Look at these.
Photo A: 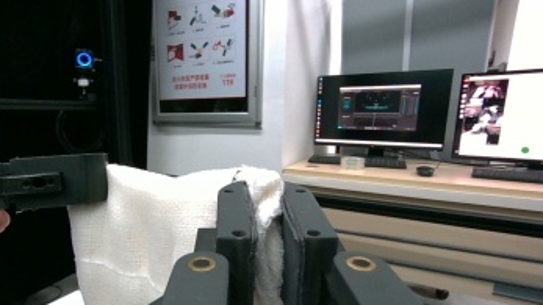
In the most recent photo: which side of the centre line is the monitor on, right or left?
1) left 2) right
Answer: 2) right
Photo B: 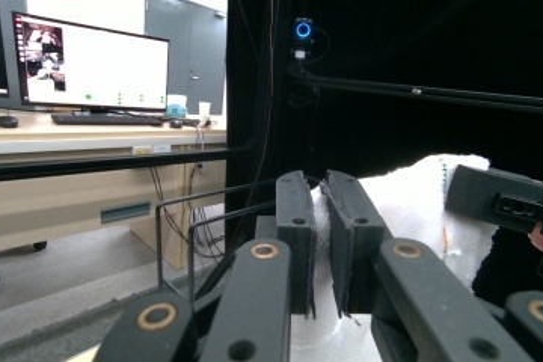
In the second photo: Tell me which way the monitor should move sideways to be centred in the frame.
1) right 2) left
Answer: 1) right
